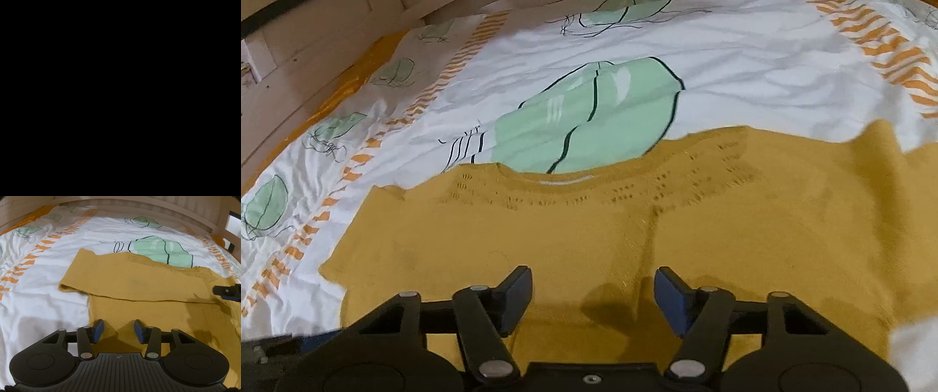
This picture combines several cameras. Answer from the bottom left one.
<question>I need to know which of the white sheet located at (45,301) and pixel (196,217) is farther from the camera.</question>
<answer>Looks like pixel (196,217).</answer>
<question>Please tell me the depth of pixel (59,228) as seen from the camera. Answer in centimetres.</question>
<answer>Maybe 45.9 centimetres.</answer>
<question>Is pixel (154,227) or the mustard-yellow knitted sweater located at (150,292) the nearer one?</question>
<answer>Going with the mustard-yellow knitted sweater located at (150,292).</answer>
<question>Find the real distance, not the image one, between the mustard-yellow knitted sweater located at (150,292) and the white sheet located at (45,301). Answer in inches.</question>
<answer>Straight line: 7.0 inches.</answer>
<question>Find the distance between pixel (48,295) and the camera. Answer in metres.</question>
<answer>That's 0.165 metres.</answer>
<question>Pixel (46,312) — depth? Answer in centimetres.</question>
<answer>Around 14.3 centimetres.</answer>
